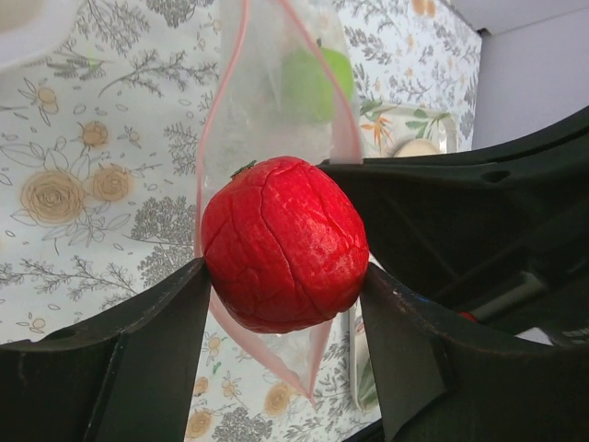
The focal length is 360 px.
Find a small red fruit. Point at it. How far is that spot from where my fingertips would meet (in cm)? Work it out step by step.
Where the fingertips would meet: pixel (283, 268), depth: about 14.9 cm
Small red fruit: pixel (282, 234), depth: about 12.0 cm
Forward = object depth - fingertip depth = 12.0 - 14.9 = -2.9 cm
Right of the fingertips: about 0.0 cm
Down from the fingertips: about -1.5 cm
Distance = sqrt(forward^2 + right^2 + down^2) = sqrt((-2.9)^2 + 0.0^2 + (-1.5)^2) = 3.3 cm
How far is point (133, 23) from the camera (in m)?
0.286
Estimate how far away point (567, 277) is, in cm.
12.3
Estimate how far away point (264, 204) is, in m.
0.122
